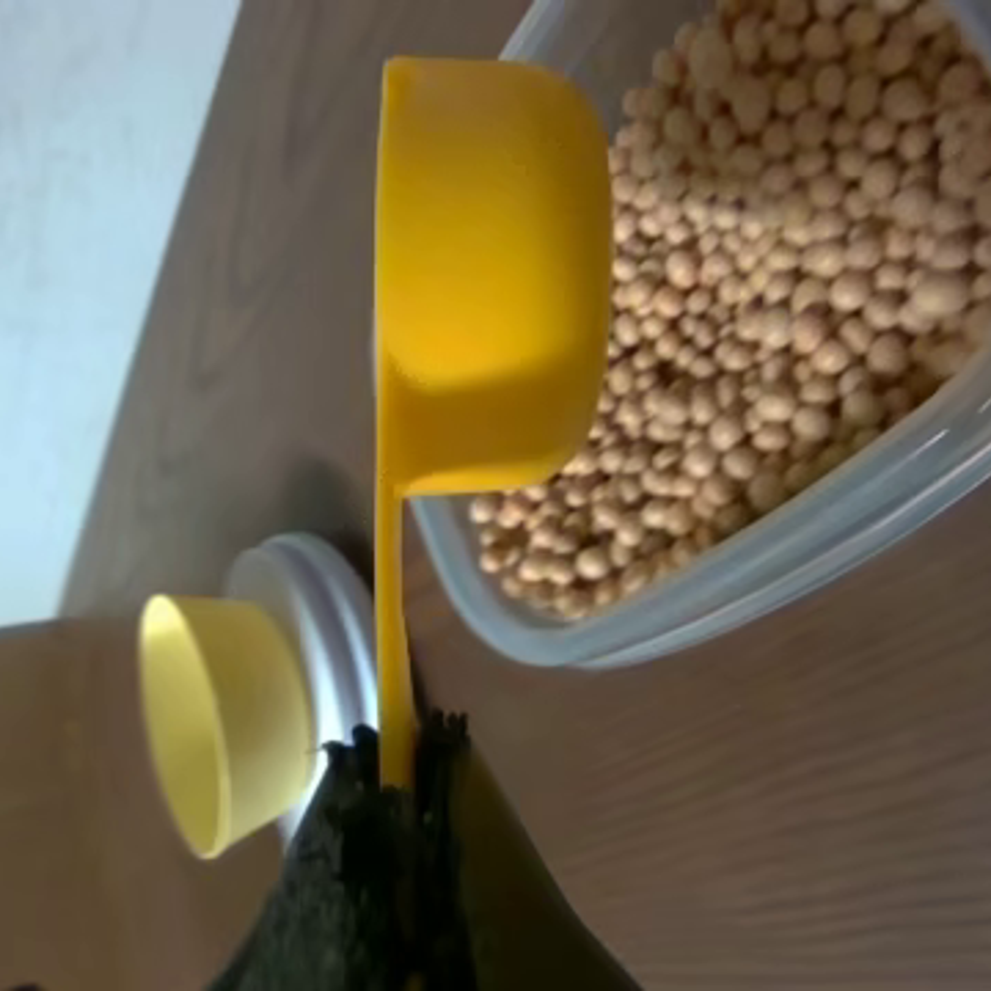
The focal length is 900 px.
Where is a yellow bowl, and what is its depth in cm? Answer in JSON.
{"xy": [227, 697], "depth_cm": 36.1}
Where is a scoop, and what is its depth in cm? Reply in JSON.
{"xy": [494, 207], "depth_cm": 11.2}
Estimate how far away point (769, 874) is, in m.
0.238
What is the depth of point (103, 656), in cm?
93.9
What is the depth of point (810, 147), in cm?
16.0
